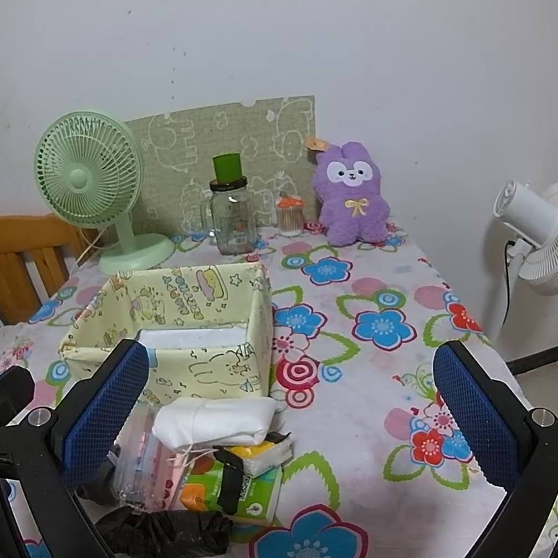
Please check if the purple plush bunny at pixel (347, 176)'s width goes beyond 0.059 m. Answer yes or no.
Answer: yes
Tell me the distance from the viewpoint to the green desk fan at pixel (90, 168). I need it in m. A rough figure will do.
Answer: about 0.50 m
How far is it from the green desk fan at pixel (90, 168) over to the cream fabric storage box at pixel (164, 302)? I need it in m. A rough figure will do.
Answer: about 0.28 m
